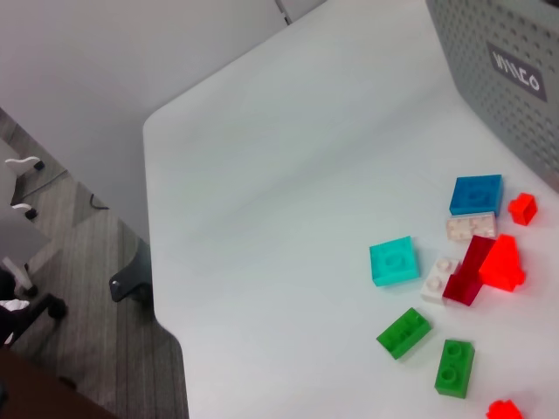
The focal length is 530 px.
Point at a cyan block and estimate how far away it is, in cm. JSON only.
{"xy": [394, 261], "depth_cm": 38.0}
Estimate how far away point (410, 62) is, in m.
0.534
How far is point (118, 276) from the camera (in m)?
1.556
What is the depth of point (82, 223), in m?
2.090
